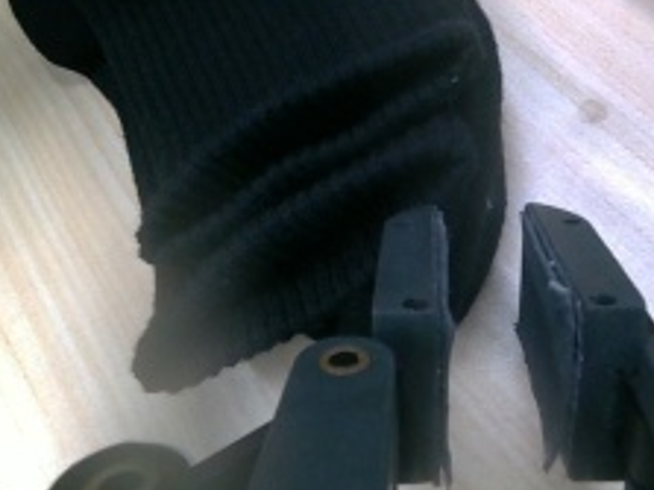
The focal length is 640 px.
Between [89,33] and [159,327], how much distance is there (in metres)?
0.088

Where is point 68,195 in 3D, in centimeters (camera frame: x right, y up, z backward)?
(-6.7, 1.4, -18.0)

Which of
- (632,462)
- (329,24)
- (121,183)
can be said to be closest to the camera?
(632,462)

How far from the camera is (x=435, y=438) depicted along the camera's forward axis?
0.076 meters

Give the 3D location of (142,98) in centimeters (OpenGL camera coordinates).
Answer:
(-3.8, 3.1, -14.0)

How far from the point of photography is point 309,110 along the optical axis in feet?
0.426

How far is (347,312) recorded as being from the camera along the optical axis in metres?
0.109

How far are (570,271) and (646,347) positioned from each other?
0.014 metres

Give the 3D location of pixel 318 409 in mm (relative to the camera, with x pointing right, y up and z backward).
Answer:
(-1, -16, -63)

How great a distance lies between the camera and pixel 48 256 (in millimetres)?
175

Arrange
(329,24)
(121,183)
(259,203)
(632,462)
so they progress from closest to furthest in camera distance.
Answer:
1. (632,462)
2. (259,203)
3. (329,24)
4. (121,183)

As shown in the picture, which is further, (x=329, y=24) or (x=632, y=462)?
(x=329, y=24)

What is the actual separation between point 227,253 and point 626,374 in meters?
0.070

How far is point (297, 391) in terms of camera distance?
0.216 feet

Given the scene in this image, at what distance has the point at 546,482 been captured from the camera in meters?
0.113

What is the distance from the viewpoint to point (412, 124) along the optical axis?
11.4 cm

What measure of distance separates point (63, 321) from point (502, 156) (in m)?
0.112

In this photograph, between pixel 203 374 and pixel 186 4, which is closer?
pixel 203 374

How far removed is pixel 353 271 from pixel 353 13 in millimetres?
58

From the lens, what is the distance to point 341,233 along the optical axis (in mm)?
113

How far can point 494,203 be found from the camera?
11.7cm

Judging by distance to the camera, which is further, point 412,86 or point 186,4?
point 186,4

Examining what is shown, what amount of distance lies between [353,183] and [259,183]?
1.8 cm
